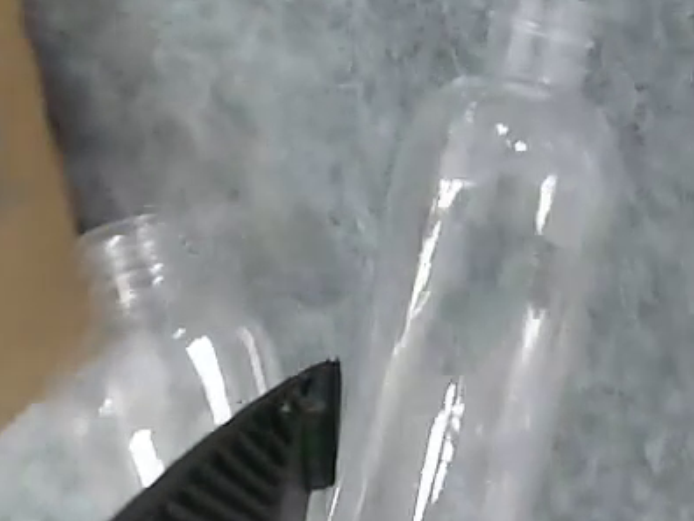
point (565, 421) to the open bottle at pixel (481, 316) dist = 3.3 cm.
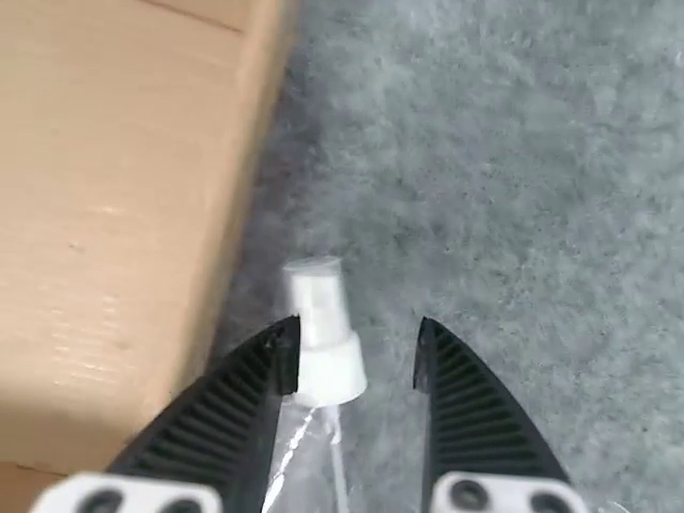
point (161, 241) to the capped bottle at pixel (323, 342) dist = 6.4 cm.
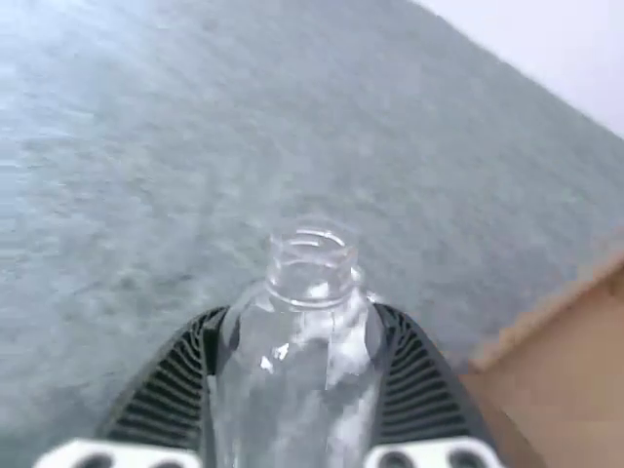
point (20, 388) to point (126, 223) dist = 10.3 cm.
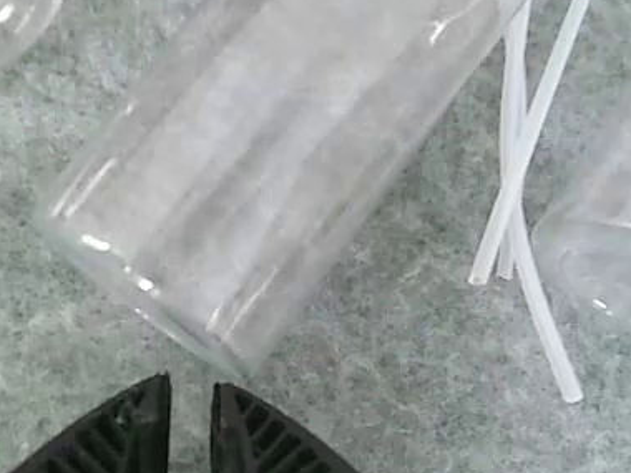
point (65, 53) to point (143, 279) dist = 4.3 cm.
